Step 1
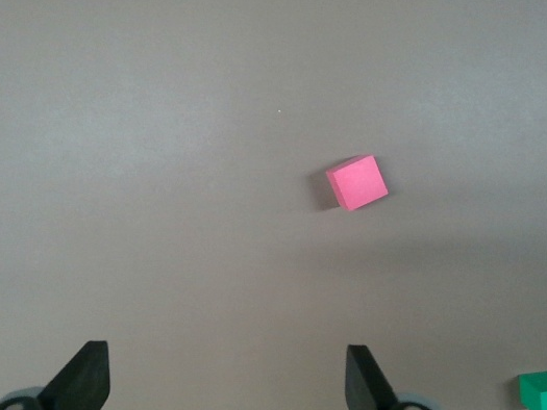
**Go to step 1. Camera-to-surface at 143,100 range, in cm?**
59.6

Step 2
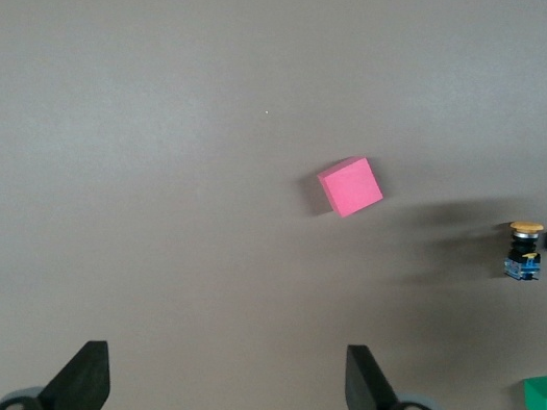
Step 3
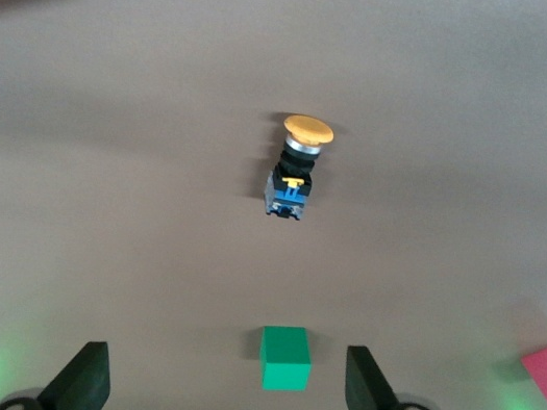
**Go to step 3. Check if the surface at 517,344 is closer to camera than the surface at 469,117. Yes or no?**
No

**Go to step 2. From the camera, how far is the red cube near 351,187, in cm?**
53.0

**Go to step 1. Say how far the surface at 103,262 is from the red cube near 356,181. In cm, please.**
40.6

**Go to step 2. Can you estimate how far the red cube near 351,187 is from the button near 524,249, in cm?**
27.0

